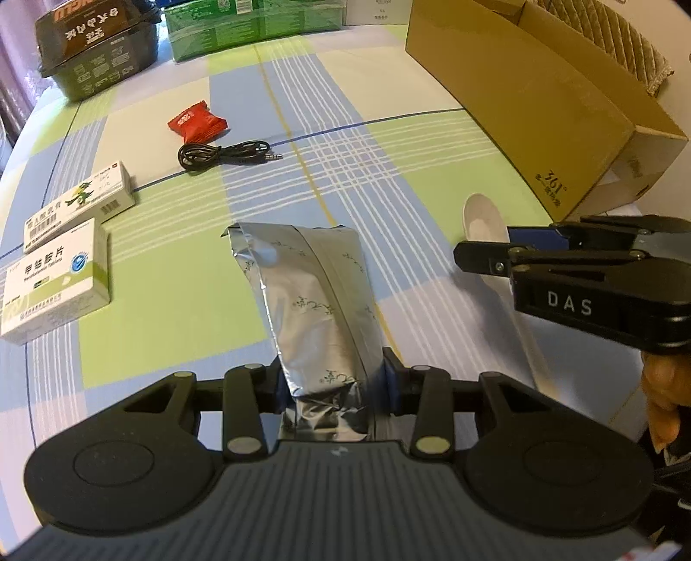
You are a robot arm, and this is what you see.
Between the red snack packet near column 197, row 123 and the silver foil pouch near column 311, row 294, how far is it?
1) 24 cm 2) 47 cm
1
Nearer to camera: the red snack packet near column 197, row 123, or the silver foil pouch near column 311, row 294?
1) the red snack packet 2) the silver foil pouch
2
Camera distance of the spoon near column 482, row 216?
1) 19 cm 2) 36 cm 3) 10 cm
1
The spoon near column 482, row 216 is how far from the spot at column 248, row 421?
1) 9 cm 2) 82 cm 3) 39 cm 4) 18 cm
4
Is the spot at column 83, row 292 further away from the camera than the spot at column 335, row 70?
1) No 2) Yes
1
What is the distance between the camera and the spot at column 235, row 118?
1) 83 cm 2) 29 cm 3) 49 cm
2
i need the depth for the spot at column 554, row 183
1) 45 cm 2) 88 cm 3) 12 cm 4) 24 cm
4
